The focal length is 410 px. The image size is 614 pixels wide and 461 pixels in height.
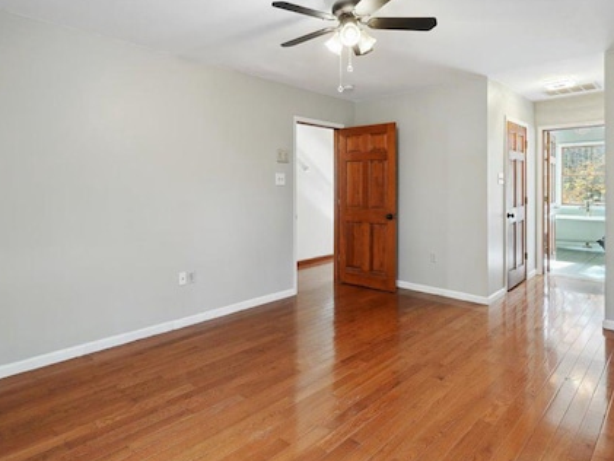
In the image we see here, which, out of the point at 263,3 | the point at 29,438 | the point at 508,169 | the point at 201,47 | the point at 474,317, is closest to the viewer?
the point at 29,438

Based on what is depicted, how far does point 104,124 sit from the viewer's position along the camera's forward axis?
10.9ft

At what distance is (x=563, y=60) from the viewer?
385 centimetres

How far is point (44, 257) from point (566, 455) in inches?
137

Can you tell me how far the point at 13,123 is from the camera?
288 cm

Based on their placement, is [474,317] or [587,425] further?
[474,317]

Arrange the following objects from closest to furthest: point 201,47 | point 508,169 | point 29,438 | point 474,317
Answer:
1. point 29,438
2. point 201,47
3. point 474,317
4. point 508,169

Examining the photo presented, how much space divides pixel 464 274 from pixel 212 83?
136 inches

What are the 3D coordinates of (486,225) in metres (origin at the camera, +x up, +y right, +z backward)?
(0.06, 1.98, -4.54)

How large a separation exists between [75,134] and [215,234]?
5.01 feet

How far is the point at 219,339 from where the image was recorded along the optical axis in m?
3.64

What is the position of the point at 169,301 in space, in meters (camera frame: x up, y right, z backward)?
(-0.65, -1.26, -3.84)

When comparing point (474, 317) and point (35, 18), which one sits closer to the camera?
point (35, 18)

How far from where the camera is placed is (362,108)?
565 cm

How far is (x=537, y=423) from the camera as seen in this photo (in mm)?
2300

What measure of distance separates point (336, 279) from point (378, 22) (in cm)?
395

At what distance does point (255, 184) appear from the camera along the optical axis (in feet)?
14.8

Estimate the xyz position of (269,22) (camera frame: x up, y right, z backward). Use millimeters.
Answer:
(1534, -278, -3006)

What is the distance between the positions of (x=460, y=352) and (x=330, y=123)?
129 inches

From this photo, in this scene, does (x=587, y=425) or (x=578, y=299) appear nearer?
(x=587, y=425)

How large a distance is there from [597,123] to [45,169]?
610cm

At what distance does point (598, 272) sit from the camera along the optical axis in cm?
606

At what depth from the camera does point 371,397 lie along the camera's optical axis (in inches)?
103
